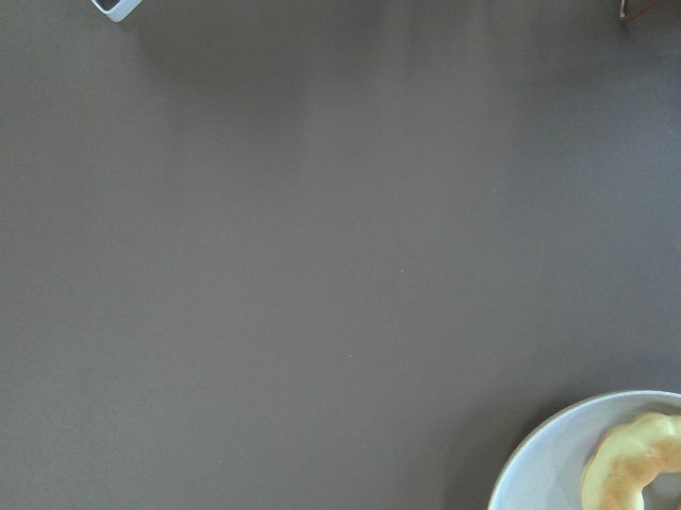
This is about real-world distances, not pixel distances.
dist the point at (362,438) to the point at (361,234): 137 mm
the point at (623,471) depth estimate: 308 mm
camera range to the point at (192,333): 327 mm
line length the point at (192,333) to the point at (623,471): 288 mm
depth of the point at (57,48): 313 mm
